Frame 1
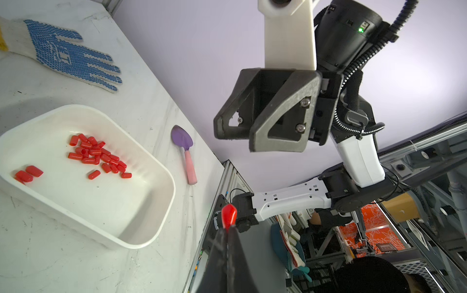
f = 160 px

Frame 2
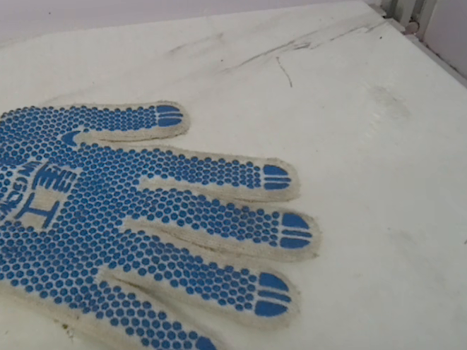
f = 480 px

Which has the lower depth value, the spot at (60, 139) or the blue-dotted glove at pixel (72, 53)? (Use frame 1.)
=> the spot at (60, 139)
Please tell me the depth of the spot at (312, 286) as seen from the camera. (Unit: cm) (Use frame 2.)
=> 21.3 cm
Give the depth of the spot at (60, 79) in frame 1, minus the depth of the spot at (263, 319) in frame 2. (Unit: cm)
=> 15.3 cm
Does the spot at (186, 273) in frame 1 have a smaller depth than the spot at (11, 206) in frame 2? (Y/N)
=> N
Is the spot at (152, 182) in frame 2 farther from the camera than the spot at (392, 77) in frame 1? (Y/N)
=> N
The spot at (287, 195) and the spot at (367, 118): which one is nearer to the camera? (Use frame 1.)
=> the spot at (367, 118)
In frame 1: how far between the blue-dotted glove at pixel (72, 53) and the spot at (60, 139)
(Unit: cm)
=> 22.4 cm
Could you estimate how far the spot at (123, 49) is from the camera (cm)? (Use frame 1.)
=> 54.3 cm
